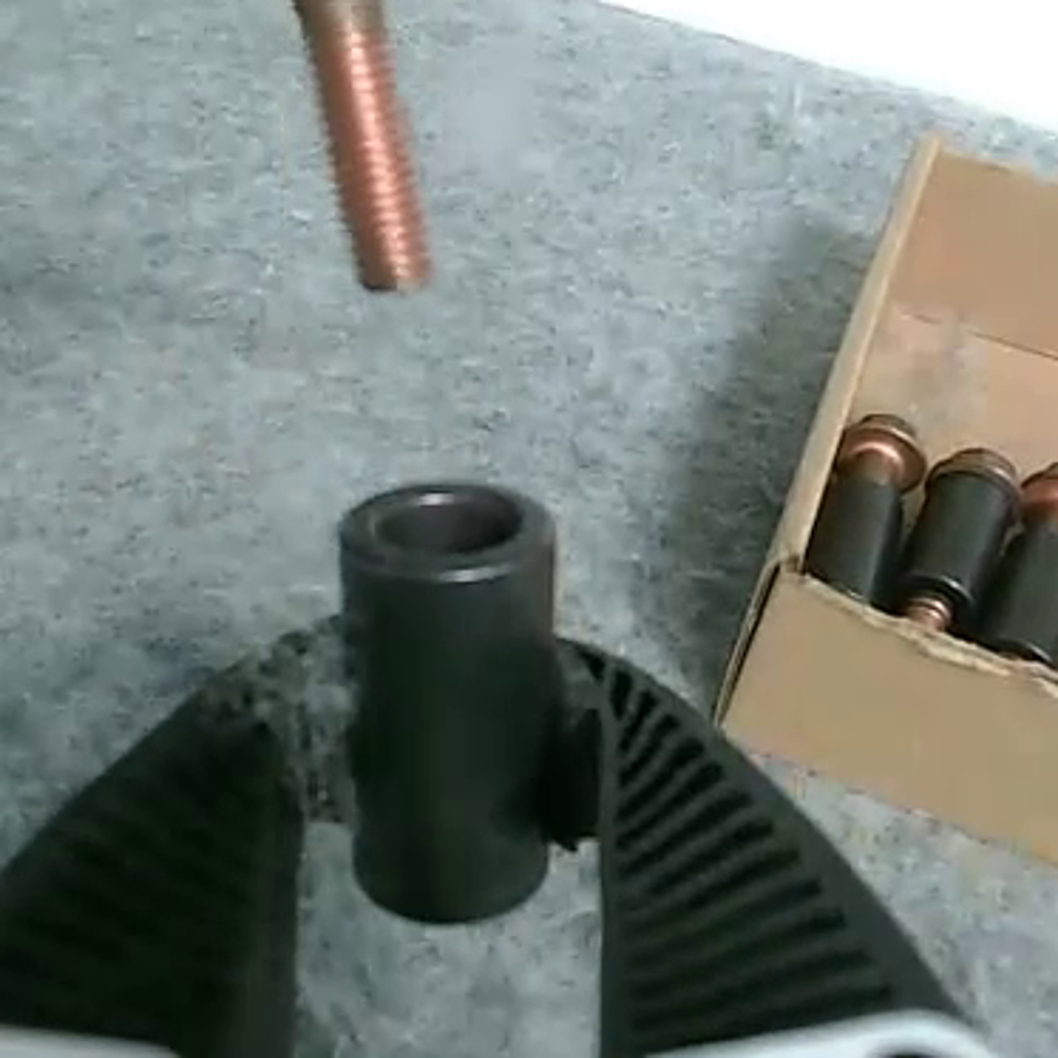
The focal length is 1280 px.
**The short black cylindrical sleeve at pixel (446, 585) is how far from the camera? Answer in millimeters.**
100 mm.

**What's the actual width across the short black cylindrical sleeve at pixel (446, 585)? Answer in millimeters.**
18 mm.

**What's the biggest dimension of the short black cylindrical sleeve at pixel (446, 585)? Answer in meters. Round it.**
0.04 m.

